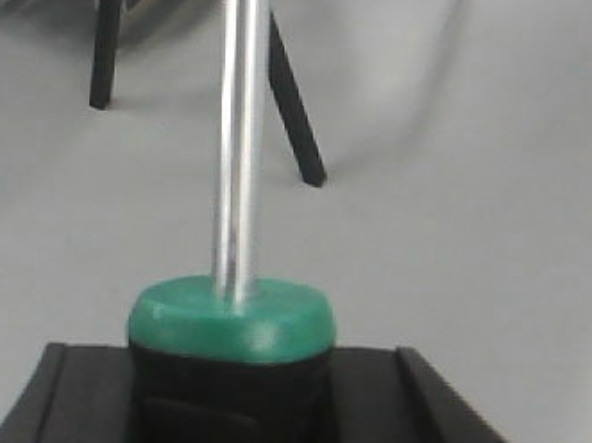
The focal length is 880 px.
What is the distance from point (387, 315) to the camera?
1523 mm

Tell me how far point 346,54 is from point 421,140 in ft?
1.104

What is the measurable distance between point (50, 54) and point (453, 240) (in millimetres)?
1068

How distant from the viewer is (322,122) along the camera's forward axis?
1.874 meters

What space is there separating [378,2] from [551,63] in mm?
448

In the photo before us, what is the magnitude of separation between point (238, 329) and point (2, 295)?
1555 millimetres

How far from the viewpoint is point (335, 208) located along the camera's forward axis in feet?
5.569

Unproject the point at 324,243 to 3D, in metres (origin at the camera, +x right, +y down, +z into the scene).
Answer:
(0.052, 0.041, 1.637)

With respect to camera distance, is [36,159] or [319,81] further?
[319,81]

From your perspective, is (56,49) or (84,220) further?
(56,49)

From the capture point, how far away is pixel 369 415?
10.0 centimetres

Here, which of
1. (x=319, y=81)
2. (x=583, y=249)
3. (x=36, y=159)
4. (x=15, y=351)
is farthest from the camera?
(x=319, y=81)

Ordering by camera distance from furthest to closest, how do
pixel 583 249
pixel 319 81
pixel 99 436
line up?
1. pixel 319 81
2. pixel 583 249
3. pixel 99 436

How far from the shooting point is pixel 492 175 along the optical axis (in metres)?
1.757

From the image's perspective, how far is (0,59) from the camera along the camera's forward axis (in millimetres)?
2061

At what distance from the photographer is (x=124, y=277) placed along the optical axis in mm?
1591

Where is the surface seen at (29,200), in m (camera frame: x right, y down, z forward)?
(-0.530, -0.041, 1.729)

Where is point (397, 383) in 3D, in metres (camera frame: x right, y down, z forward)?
(0.012, 0.019, 0.106)

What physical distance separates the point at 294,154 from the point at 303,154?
9.3cm

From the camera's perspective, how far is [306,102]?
1.911 metres

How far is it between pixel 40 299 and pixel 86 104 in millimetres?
554

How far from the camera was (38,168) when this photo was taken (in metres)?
1.794

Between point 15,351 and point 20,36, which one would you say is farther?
point 20,36
